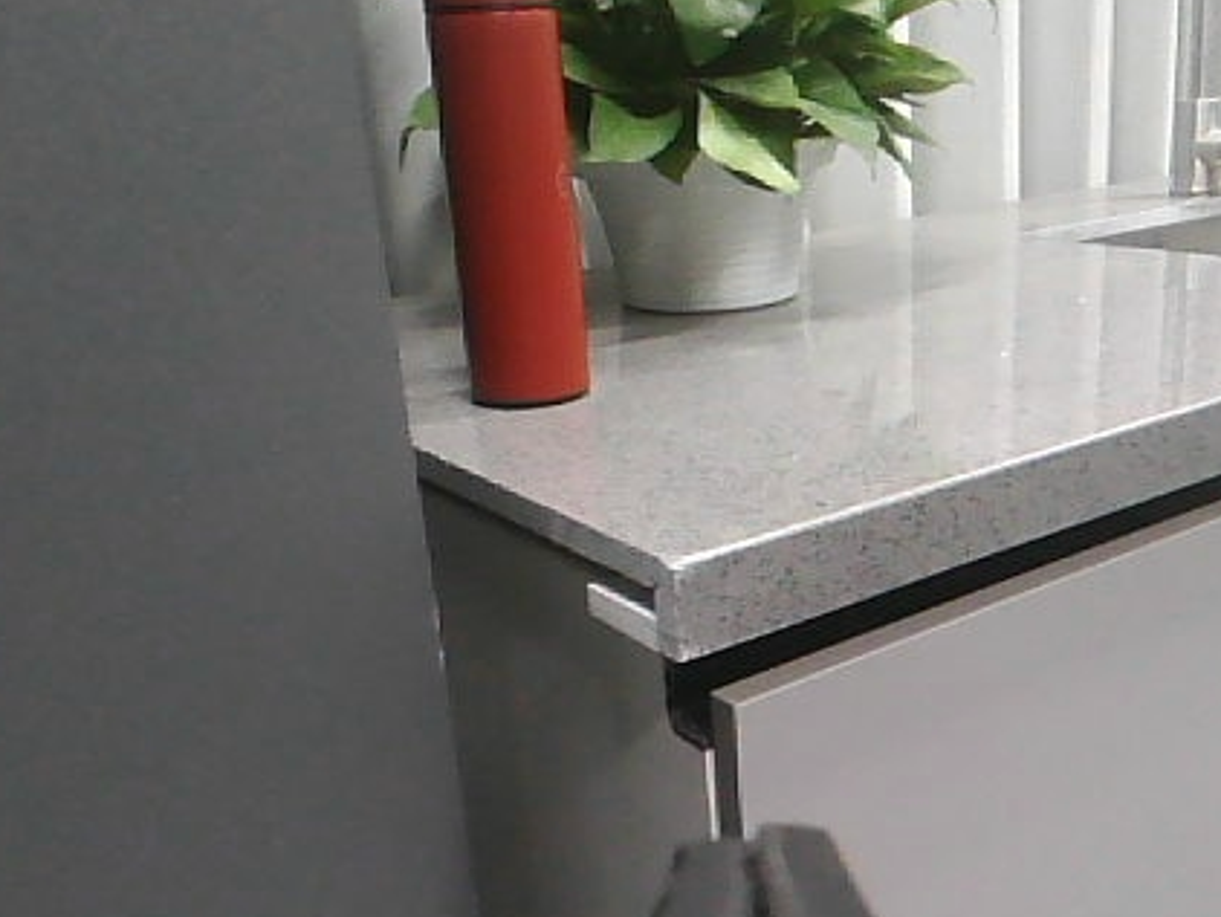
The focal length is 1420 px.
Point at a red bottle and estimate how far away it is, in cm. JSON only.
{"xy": [507, 177], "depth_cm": 77.4}
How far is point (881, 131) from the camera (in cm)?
107.5
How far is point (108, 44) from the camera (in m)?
0.433
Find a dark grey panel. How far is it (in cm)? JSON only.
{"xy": [85, 600], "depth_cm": 47.2}
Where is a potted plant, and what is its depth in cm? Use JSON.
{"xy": [692, 47], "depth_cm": 92.1}
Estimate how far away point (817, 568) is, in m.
0.619
